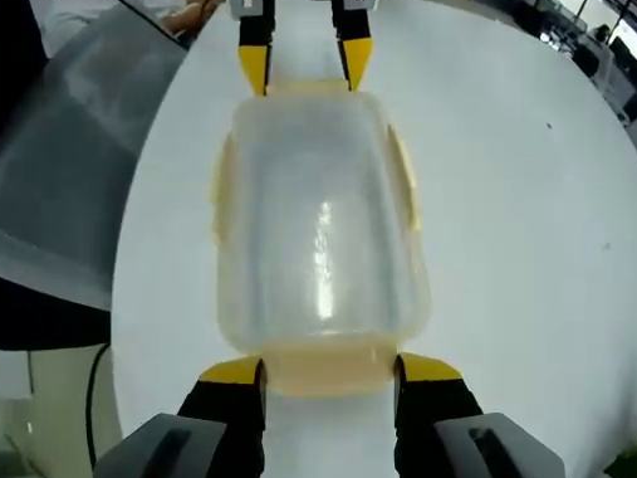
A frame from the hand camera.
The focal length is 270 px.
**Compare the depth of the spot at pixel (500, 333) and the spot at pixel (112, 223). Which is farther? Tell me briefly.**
The spot at pixel (112, 223) sits farther back.

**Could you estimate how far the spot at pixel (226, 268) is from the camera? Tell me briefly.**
The depth is 19.9 centimeters.

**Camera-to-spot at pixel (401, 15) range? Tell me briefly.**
Estimated at 39.1 centimeters.

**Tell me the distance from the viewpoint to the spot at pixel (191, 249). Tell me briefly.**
It's about 21.7 centimeters away.

